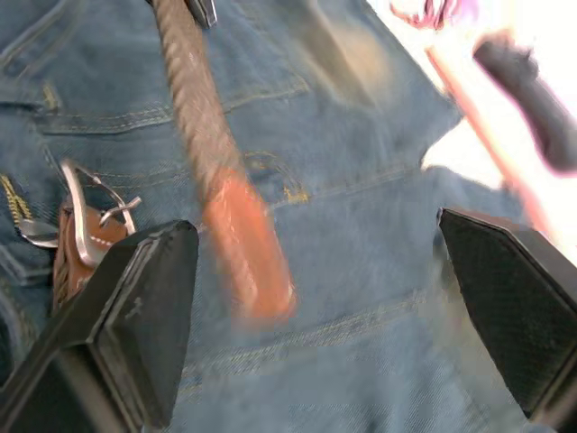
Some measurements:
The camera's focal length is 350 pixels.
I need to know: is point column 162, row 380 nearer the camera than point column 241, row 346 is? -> Yes
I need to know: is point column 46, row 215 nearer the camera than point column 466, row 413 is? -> Yes
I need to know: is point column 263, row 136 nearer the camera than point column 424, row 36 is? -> Yes
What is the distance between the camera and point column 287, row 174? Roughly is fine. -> Around 23 centimetres
